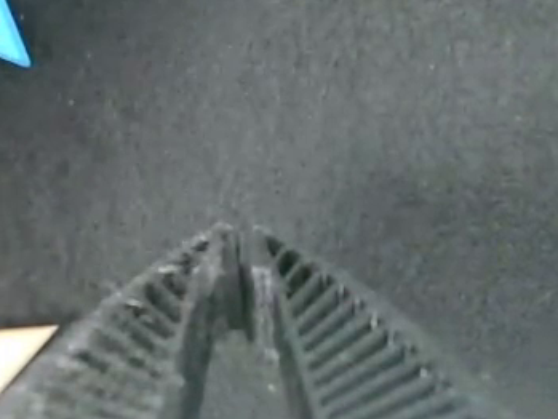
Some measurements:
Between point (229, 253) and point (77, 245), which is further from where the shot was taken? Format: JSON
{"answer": "point (77, 245)"}
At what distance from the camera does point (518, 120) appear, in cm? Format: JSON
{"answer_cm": 16.3}
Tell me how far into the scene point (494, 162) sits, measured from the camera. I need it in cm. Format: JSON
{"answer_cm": 16.3}
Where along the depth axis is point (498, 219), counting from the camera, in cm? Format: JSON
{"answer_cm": 16.3}
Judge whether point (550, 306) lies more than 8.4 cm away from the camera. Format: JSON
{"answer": true}
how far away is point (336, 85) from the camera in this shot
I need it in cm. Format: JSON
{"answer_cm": 16.2}
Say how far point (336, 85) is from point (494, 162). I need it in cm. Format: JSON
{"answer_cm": 4.0}
